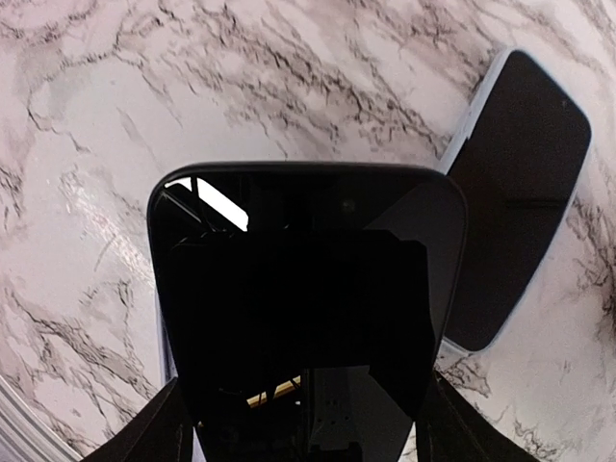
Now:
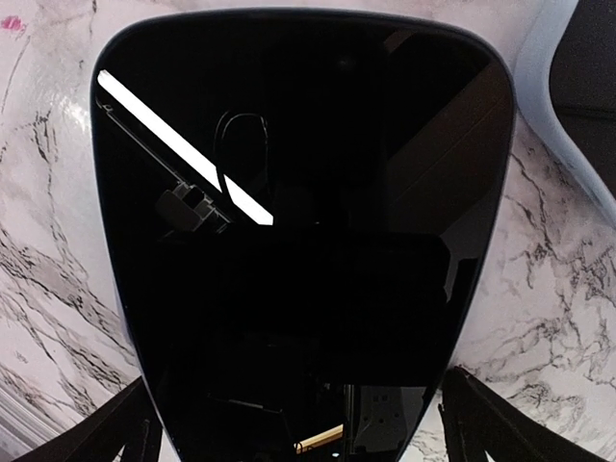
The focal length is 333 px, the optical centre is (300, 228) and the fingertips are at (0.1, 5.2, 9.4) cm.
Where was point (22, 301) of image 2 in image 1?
[91, 377]
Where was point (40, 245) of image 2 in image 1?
[114, 348]
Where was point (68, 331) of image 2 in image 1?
[122, 398]
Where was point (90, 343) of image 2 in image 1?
[136, 405]
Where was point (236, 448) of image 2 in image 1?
out of view
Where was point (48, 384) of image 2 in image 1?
[93, 432]
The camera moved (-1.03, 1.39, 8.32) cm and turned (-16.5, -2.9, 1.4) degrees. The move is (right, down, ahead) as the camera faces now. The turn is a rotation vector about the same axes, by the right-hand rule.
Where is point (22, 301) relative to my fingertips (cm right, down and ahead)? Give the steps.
Match in image 1: (91, 377)
Lens distortion: too large to triangulate
Depth ≈ 8.3 cm
Right of the camera ≈ -9.4 cm
Down from the camera ≈ 2.5 cm
From the fingertips = (right, down, depth) - fingertips = (-9.4, 2.5, 8.3) - (0.1, 5.2, 9.4) = (-9.5, -2.7, -1.1) cm
Would closing now pinch that exact spot? no
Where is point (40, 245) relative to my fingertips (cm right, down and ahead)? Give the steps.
Match in image 1: (114, 348)
Lens distortion: too large to triangulate
Depth ≈ 7.6 cm
Right of the camera ≈ -7.5 cm
Down from the camera ≈ 0.5 cm
From the fingertips = (right, down, depth) - fingertips = (-7.5, 0.5, 7.6) - (0.1, 5.2, 9.4) = (-7.6, -4.7, -1.8) cm
Would closing now pinch that exact spot? no
